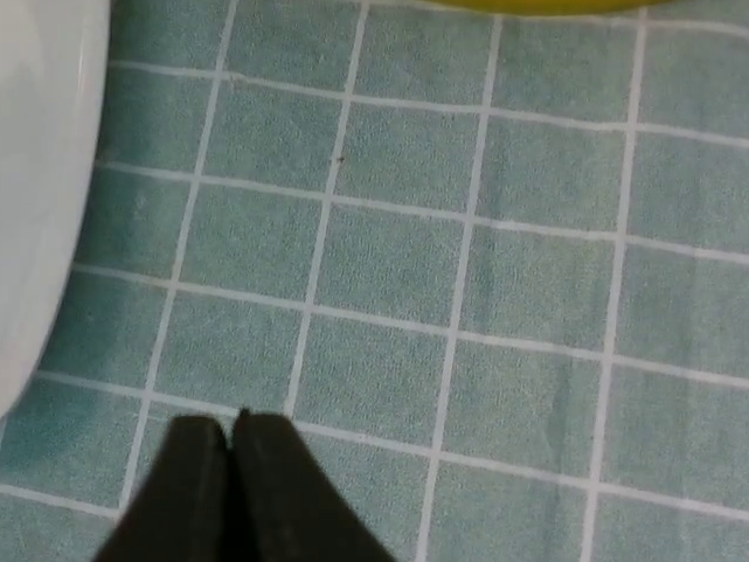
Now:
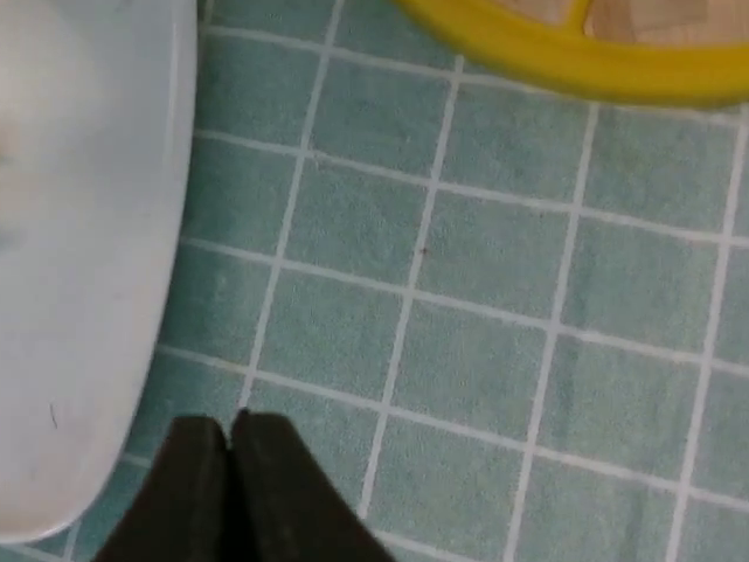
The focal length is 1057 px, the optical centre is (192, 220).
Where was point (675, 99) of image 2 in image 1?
[573, 0]
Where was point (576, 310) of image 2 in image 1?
[491, 202]
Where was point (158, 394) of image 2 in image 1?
[78, 311]
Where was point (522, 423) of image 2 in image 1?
[444, 310]
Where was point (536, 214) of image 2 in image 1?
[448, 117]
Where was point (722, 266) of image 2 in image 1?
[630, 152]
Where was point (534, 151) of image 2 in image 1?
[443, 59]
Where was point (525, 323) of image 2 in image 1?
[441, 217]
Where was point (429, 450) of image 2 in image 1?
[354, 346]
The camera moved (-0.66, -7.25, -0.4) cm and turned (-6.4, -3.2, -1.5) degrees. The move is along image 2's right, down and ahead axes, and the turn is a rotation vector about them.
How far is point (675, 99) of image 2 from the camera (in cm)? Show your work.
In image 1: (573, 0)
Lens distortion: small
Corrected for the turn = (573, 0) rotated by (6.4, 3.2, 1.5) degrees = (662, -122)
Disparity in y = -122 − 99 = -221 px
Pixels from centre = -122 − 220 = -342 px
Depth = (focal length × move down − pixels from centre × move ahead) ÷ disparity = (1057 × (-7.25) − (-342) × (-0.4)) ÷ (-221) = (-7663.25 − 136.8) ÷ (-221) = -7800.05 ÷ (-221) = 35.3 cm
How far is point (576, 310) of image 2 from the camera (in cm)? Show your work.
In image 1: (491, 202)
Lens distortion: small
Corrected for the turn = (491, 202) rotated by (6.4, 3.2, 1.5) degrees = (560, 91)
Disparity in y = 91 − 310 = -219 px
Pixels from centre = 91 − 220 = -129 px
Depth = (focal length × move down − pixels from centre × move ahead) ÷ disparity = (1057 × (-7.25) − (-129) × (-0.4)) ÷ (-219) = (-7663.25 − 51.6) ÷ (-219) = -7714.85 ÷ (-219) = 35.2 cm
